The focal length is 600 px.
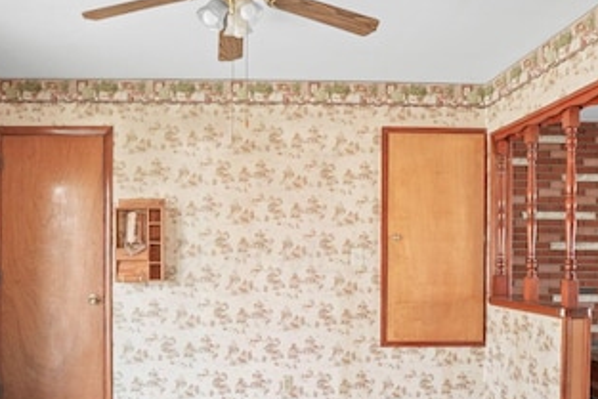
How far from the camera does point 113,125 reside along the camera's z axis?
402 centimetres

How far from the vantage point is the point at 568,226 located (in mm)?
3344

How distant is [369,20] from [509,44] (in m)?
1.40

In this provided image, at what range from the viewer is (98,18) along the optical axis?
2359 mm

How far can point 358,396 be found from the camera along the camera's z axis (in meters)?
3.99

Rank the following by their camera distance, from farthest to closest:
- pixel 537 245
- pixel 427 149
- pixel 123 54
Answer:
pixel 537 245, pixel 427 149, pixel 123 54

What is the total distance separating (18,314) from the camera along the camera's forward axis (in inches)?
152

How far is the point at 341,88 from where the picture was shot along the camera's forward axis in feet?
13.7

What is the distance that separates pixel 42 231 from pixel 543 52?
3245 millimetres

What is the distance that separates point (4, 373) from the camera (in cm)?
381

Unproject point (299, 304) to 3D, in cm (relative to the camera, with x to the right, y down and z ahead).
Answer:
(-1, 71, 402)

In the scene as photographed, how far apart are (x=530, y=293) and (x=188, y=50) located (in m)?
2.48

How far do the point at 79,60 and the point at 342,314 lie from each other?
231cm

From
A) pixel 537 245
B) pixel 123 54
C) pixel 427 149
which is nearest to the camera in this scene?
pixel 123 54

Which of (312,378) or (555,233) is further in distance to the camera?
(555,233)

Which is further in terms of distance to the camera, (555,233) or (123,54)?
(555,233)

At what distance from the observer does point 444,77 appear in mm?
4106

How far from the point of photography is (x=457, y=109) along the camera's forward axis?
168 inches

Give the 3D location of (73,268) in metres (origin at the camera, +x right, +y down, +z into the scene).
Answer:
(-1.51, 0.46, 3.90)

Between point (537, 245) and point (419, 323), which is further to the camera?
point (537, 245)

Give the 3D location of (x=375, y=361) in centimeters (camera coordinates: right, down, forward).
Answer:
(51, 110, 403)

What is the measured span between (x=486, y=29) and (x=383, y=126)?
3.48 feet

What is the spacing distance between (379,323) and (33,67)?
278cm
